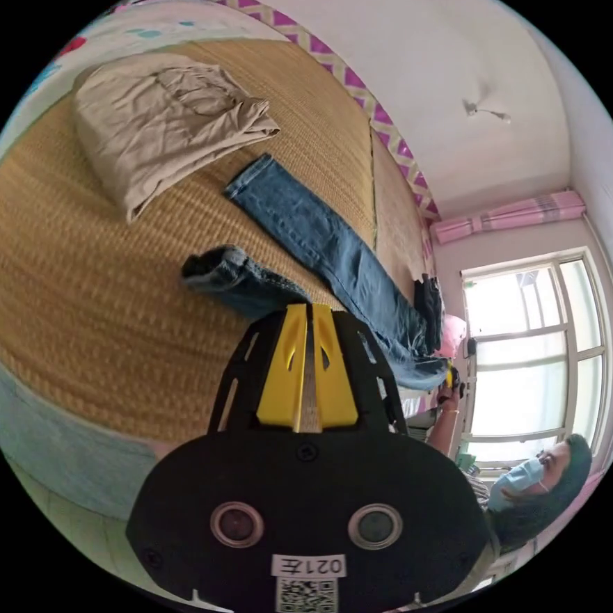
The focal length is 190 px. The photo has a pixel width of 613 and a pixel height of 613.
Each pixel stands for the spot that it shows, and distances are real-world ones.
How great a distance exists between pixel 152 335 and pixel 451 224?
327.7 centimetres

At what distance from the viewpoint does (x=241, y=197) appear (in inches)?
14.28

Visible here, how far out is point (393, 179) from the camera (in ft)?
4.755

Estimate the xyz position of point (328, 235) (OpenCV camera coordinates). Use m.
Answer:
(0.065, -0.210, 0.555)

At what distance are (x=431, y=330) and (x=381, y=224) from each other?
78.0cm

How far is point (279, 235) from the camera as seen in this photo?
42.9 cm

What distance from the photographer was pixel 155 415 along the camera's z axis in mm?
220

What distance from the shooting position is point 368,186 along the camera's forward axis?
914 mm

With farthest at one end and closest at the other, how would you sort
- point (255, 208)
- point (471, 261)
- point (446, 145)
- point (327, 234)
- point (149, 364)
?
1. point (471, 261)
2. point (446, 145)
3. point (327, 234)
4. point (255, 208)
5. point (149, 364)

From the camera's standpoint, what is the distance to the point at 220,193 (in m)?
0.342

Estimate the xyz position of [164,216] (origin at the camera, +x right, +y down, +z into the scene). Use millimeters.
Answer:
(-249, -153, 267)

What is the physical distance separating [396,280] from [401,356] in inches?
15.76

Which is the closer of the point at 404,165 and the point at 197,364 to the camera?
the point at 197,364

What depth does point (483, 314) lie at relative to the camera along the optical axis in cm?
191.7

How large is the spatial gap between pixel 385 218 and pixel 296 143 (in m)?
0.717

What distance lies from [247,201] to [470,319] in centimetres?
286.0

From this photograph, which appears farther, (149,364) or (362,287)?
(362,287)

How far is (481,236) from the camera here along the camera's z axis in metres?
1.980

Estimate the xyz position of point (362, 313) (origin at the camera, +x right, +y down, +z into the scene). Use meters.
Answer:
(0.192, 0.024, 0.660)

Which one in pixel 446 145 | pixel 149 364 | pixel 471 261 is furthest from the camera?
pixel 471 261

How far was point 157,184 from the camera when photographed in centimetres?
23.5

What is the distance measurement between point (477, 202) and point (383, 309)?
2.902 metres

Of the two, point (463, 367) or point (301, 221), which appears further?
point (463, 367)
